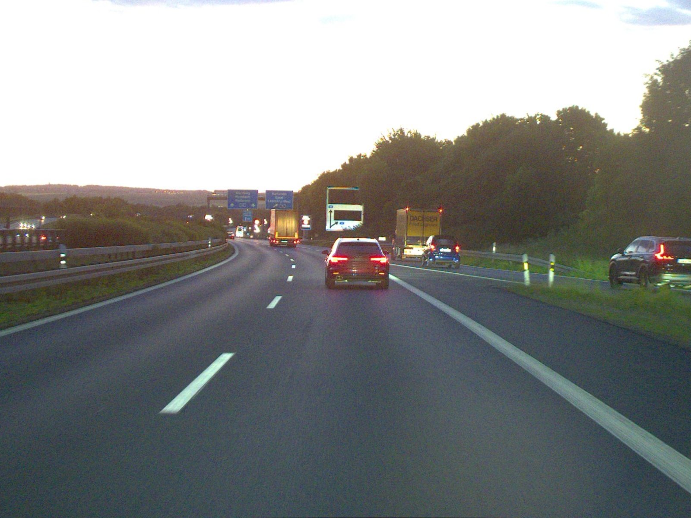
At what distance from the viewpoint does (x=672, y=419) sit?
12.1 metres

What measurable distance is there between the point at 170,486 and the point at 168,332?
552 inches

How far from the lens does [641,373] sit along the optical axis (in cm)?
1611

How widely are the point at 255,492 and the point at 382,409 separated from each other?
4.17 meters

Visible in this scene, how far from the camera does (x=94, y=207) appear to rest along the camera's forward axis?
185 ft

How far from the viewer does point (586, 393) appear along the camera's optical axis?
14.1 m

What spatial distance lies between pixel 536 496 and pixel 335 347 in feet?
36.2

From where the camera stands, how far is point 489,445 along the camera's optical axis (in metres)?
10.6

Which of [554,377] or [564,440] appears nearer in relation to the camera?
[564,440]

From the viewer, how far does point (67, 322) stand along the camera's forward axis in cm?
2461

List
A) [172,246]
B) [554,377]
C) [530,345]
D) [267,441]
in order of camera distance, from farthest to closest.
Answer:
1. [172,246]
2. [530,345]
3. [554,377]
4. [267,441]

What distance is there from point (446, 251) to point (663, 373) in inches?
2086

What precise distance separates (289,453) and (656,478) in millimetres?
2561

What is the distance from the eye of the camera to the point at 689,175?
67.5m

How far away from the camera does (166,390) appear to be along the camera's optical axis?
570 inches

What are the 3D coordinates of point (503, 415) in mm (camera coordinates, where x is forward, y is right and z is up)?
(12417, 1327, -1311)

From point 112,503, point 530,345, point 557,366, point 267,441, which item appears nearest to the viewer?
point 112,503

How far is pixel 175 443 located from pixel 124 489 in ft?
6.47

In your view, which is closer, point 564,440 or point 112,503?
point 112,503

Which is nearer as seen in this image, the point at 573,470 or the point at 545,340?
the point at 573,470

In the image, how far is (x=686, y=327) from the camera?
78.3 feet

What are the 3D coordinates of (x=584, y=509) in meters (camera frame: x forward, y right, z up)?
(8.20, 1.33, -1.38)

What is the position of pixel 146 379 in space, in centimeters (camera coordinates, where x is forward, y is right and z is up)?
(1541, -207, -124)
